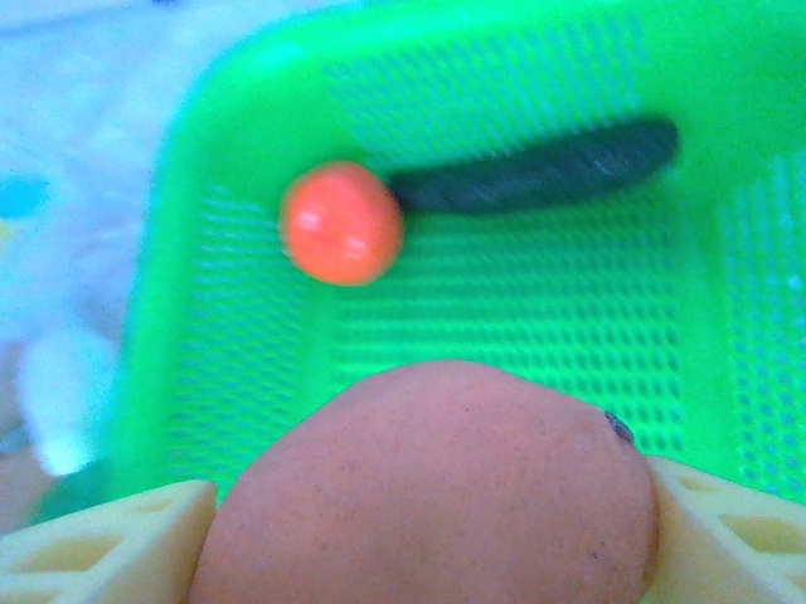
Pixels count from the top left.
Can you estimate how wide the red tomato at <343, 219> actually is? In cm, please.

5.9 centimeters.

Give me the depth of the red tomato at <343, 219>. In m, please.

0.232 meters.

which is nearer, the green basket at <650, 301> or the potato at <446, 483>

The potato.

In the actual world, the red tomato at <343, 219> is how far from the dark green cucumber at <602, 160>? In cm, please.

11.9 centimeters.

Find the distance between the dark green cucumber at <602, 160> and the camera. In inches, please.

8.4 inches.

